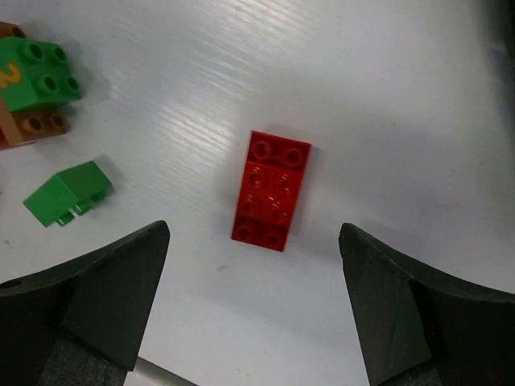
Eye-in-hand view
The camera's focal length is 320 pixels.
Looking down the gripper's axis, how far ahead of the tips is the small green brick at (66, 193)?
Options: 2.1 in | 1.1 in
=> 1.1 in
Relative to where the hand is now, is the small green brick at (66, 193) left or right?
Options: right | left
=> left
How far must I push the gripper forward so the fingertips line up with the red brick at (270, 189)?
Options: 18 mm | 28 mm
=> 28 mm
